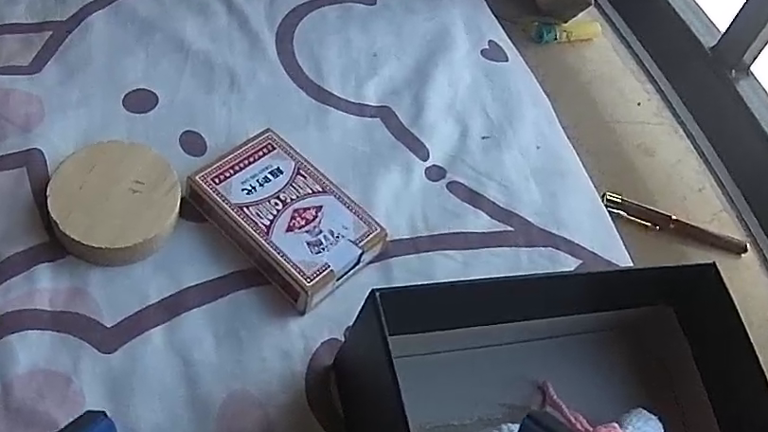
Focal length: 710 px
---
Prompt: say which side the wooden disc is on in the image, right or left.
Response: left

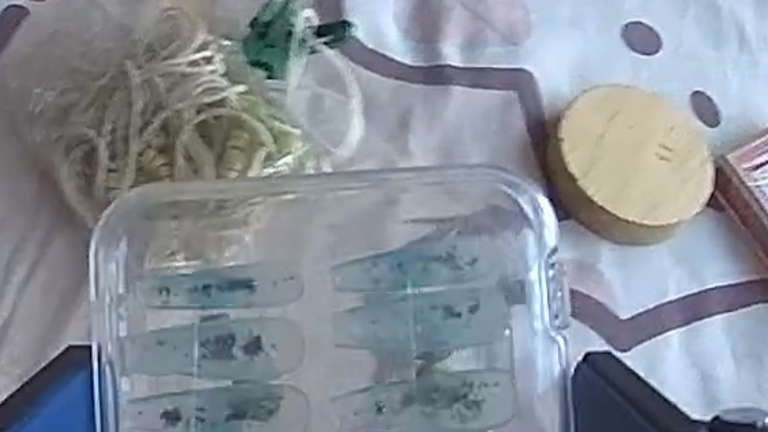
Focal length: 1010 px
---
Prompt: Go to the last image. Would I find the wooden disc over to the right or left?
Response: right

